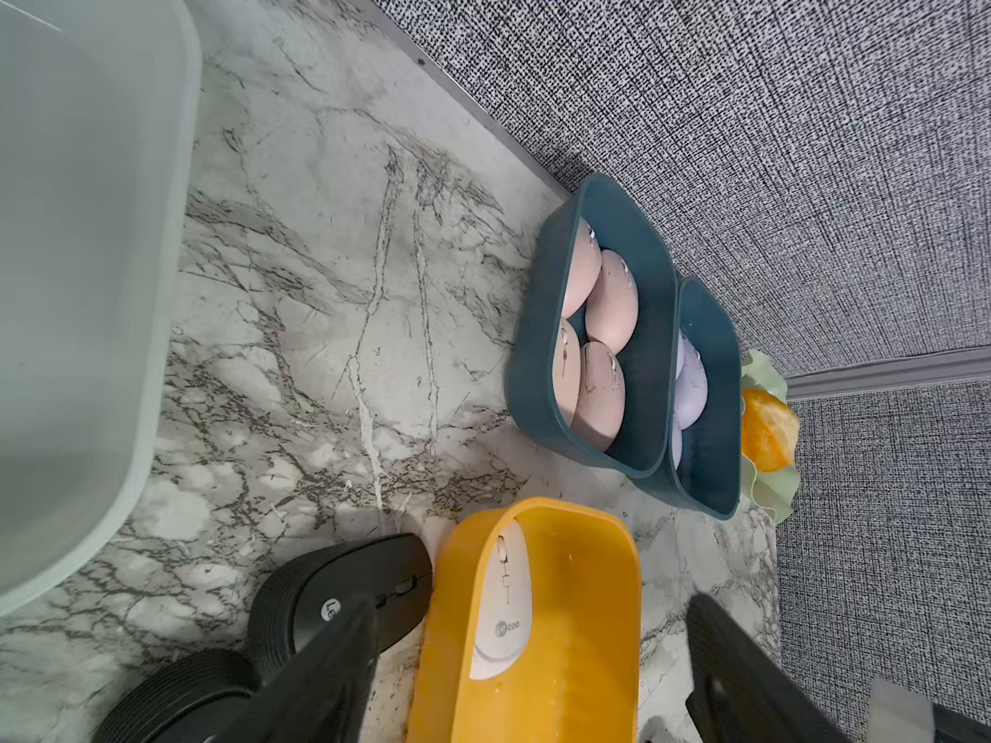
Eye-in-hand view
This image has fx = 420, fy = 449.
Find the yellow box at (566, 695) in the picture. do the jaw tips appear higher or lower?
higher
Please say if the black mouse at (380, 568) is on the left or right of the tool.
left
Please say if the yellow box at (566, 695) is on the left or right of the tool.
right
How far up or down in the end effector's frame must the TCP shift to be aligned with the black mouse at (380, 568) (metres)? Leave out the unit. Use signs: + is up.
-0.104
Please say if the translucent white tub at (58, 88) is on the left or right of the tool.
left
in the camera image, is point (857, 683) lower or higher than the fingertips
lower
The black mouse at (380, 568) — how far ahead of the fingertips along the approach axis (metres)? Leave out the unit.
0.099
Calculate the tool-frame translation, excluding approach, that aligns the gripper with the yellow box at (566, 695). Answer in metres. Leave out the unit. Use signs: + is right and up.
[0.034, -0.268]
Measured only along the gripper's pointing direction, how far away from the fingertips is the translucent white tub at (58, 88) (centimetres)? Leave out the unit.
16.2
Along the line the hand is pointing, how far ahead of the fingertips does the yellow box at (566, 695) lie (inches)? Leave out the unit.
4.9
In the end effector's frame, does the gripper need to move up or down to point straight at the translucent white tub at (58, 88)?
up
